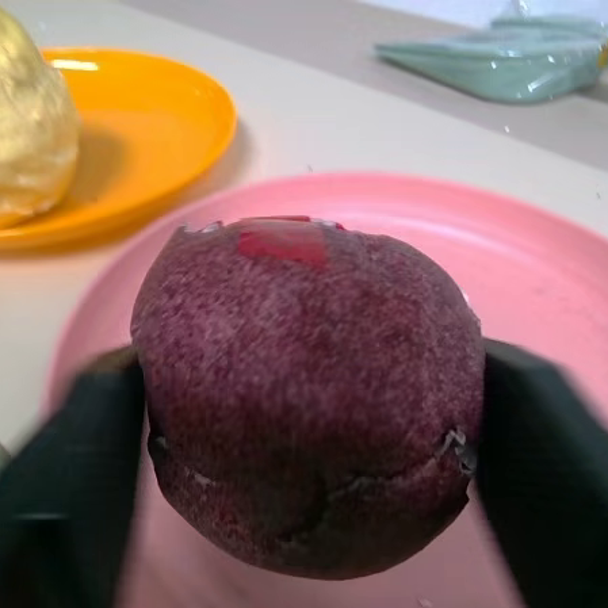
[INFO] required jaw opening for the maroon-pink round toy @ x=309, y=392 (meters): 0.050
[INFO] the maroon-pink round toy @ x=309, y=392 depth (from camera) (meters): 0.070
